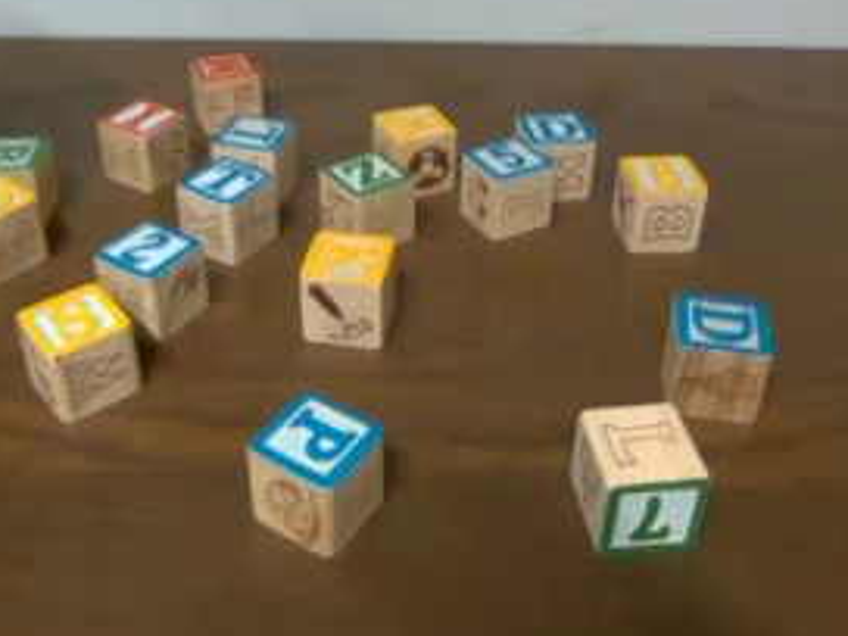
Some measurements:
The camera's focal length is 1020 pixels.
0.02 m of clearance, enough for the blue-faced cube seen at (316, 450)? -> nope
